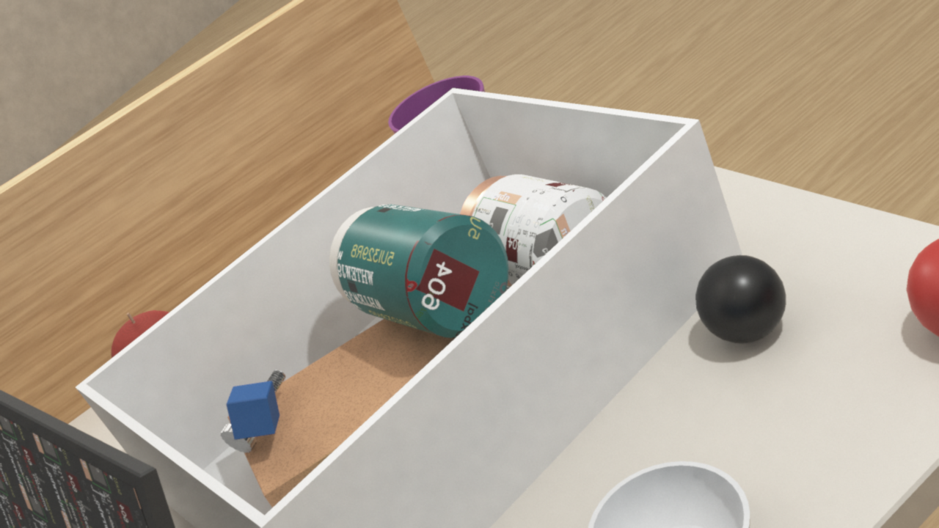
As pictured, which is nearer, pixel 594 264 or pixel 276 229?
pixel 594 264

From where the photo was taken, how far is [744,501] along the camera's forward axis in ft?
1.92

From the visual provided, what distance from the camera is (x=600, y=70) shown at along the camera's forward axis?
9.072 feet

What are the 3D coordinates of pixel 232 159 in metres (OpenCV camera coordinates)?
(-0.243, -0.107, 1.154)

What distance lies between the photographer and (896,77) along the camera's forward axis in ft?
7.31

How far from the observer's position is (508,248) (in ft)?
2.62

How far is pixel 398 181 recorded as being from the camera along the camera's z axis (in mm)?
908

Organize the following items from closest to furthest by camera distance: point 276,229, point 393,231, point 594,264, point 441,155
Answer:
point 594,264
point 393,231
point 276,229
point 441,155

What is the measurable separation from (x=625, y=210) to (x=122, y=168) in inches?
22.97

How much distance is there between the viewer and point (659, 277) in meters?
0.74

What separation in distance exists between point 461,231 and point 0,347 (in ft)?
1.87

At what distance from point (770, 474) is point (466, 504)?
0.18 metres

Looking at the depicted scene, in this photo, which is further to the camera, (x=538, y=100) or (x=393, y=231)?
(x=538, y=100)

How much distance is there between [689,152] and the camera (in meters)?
0.74

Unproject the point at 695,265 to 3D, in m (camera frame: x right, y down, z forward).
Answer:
(0.153, 0.001, 0.765)

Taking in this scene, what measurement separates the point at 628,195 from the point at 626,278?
0.179 feet

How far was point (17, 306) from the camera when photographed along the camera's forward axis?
1072 millimetres
